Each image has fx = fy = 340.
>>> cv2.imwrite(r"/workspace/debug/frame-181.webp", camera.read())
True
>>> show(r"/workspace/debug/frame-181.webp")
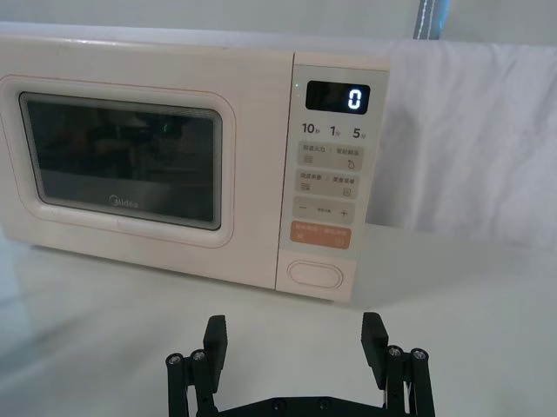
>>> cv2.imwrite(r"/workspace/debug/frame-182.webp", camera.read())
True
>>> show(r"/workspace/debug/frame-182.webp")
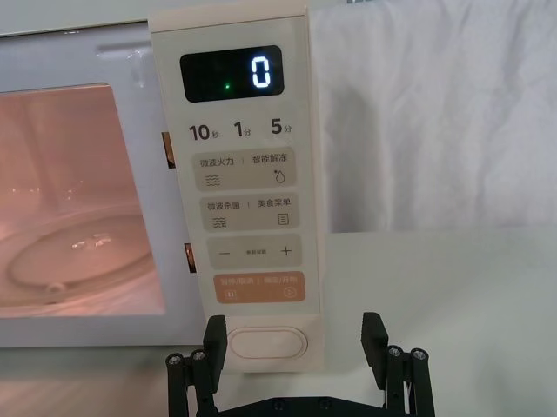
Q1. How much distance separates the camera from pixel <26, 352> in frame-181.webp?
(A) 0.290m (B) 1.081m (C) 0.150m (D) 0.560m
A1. (A)

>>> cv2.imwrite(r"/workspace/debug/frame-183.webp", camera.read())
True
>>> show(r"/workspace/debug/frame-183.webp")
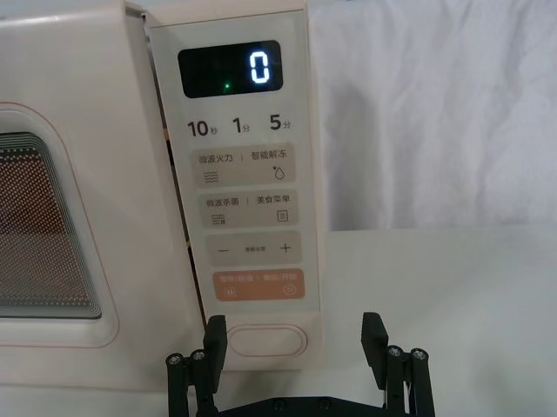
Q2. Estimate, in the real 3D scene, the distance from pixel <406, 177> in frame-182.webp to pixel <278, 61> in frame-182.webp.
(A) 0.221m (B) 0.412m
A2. (B)

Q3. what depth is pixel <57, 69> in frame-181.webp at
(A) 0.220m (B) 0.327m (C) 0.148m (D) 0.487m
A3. (B)

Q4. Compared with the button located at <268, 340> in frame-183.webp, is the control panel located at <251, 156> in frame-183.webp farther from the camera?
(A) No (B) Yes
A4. (A)

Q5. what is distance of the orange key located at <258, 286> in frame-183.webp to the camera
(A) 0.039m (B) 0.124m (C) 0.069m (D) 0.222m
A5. (D)

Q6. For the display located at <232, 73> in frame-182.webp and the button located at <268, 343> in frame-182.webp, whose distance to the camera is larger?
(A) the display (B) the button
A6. (B)

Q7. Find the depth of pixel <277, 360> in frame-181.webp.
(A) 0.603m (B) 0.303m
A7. (B)

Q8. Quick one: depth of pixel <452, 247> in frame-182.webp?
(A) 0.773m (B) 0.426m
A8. (B)

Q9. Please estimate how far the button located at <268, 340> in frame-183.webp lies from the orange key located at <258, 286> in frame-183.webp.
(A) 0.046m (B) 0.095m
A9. (A)

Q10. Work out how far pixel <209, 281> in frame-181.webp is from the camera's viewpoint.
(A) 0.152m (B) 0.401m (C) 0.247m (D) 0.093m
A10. (B)

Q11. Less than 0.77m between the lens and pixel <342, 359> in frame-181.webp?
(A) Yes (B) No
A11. (A)

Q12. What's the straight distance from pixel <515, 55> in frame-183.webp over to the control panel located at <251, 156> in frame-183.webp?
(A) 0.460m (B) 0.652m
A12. (A)

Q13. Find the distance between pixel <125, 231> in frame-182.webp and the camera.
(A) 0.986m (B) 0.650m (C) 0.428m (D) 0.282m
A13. (C)

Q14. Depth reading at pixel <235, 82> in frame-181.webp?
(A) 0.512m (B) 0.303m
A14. (B)

